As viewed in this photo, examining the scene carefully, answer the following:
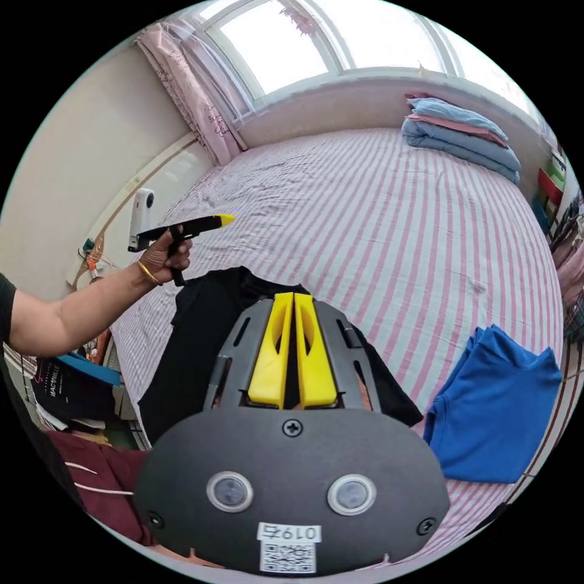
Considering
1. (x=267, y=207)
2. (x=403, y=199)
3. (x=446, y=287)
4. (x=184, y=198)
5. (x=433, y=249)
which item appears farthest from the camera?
(x=184, y=198)

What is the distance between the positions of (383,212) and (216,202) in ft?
3.305

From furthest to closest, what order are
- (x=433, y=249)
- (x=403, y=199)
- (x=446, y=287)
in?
(x=403, y=199) > (x=433, y=249) > (x=446, y=287)

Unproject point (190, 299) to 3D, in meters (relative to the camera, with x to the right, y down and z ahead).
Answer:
(-0.380, 0.012, 0.554)

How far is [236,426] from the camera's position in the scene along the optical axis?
4.3cm

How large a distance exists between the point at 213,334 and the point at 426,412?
0.526m

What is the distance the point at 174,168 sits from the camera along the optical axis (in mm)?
1257

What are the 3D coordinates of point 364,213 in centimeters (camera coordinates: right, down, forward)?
(20.5, -24.3, 44.3)

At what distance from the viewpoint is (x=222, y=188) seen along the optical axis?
1040 mm

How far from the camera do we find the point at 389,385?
0.803 feet

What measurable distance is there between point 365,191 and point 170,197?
1975mm

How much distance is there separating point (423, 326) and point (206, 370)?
0.514 meters

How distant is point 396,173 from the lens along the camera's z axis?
1.528 feet

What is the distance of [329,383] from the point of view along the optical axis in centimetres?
6.4

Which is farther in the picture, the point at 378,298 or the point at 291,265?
the point at 291,265

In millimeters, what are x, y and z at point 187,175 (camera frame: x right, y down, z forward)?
(-1208, -1354, 1390)

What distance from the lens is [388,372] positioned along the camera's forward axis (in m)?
0.255

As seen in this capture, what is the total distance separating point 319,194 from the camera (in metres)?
0.556

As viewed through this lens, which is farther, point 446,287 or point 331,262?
point 331,262

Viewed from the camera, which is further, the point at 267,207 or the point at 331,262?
the point at 267,207

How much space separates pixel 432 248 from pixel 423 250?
2.7 centimetres

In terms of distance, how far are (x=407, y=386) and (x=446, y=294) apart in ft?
0.663

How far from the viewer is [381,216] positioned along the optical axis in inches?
16.39
